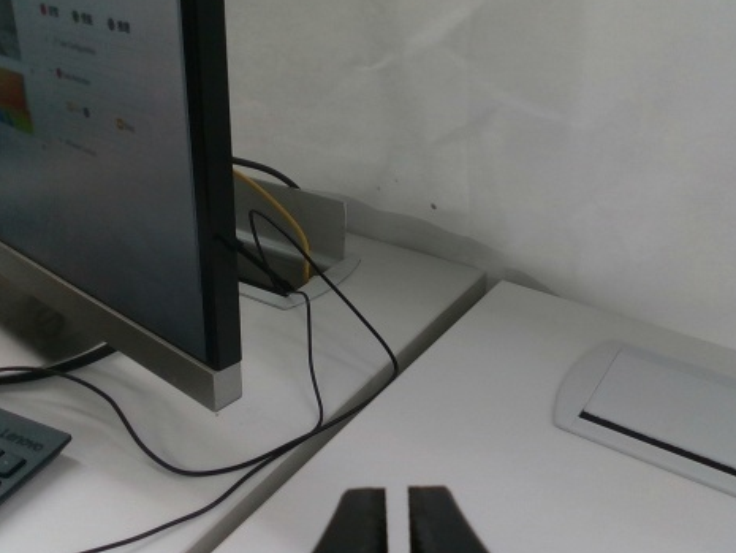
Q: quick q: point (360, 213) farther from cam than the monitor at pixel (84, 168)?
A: Yes.
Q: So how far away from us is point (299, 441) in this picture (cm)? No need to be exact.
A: Maybe 47 centimetres.
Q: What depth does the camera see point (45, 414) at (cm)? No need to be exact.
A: I'd estimate 50 centimetres.
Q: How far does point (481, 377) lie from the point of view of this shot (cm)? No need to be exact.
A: Its depth is about 52 centimetres.
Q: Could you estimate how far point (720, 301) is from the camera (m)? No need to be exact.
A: 0.55 metres or so.
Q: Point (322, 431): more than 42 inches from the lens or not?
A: No.
